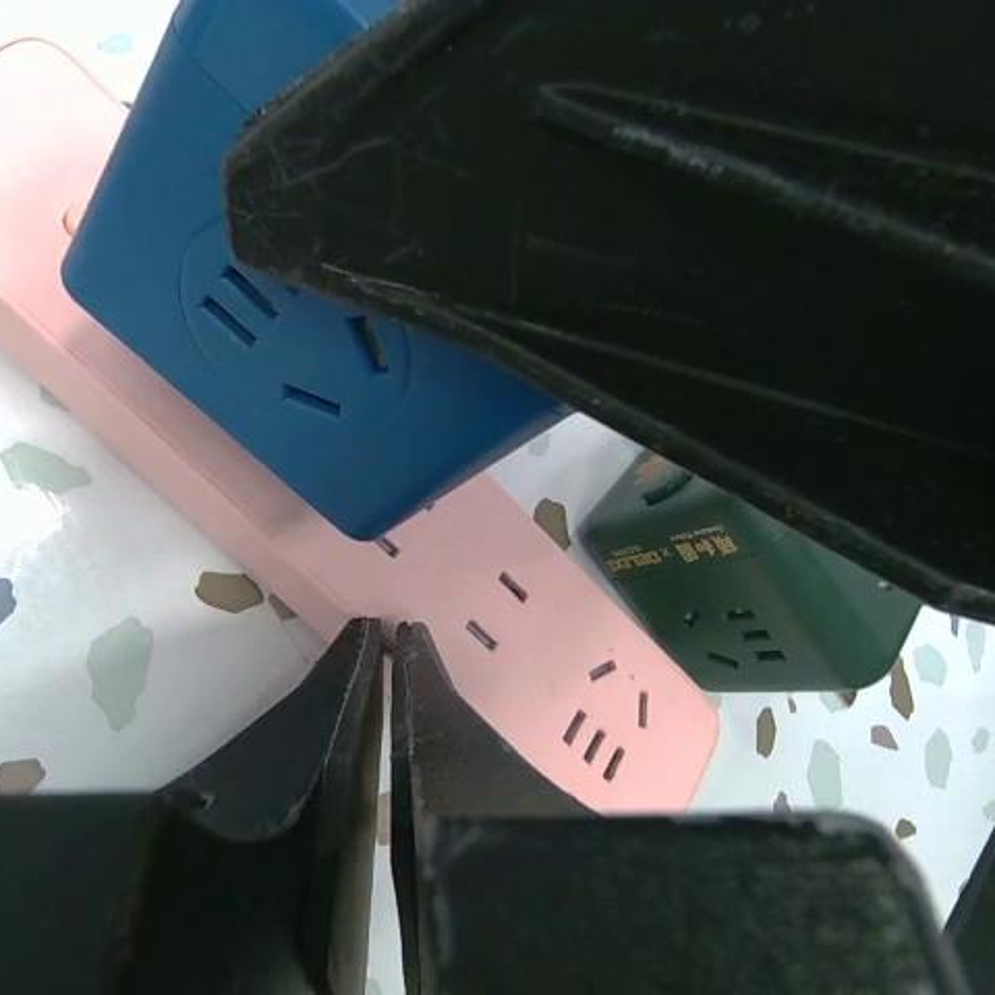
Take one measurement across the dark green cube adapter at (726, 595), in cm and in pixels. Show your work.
True span ≈ 7.4 cm
Opposite edges: (588, 519), (876, 679)
Span in pixels = √((876 - 588)² + (679 - 519)²) = 329 px
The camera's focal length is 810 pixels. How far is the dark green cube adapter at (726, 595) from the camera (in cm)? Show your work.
Distance from the camera = focal length × true span / span in pixels = 810 × 7.4 / 329 = 18.2 cm
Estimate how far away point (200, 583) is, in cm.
16.4
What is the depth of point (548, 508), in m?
0.210
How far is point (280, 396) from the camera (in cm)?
10.5
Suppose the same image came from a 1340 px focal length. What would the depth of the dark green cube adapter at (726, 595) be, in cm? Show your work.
Distance from the camera = focal length × true span / span in pixels = 1340 × 7.4 / 329 = 30.1 cm
